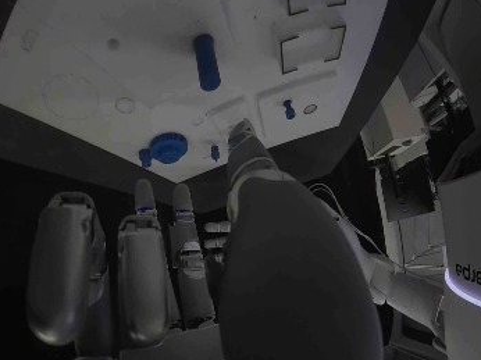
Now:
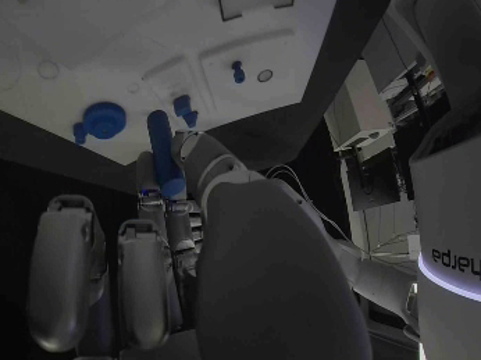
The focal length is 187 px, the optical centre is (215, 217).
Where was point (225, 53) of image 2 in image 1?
[279, 94]
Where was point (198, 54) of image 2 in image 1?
[255, 95]
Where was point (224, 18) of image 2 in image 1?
[284, 72]
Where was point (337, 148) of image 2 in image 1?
[370, 156]
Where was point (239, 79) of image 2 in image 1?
[290, 116]
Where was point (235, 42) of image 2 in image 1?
[287, 84]
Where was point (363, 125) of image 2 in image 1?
[396, 134]
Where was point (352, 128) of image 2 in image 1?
[385, 137]
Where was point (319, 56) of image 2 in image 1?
[356, 88]
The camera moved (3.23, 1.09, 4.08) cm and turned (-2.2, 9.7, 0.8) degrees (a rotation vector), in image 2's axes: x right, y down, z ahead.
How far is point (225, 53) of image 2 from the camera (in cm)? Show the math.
Same point in image 1: (279, 94)
Lens distortion: too large to triangulate
Depth by eye ≈ 17.8 cm
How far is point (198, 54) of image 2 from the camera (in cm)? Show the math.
Same point in image 1: (255, 95)
Lens distortion: too large to triangulate
Depth by eye ≈ 17.8 cm
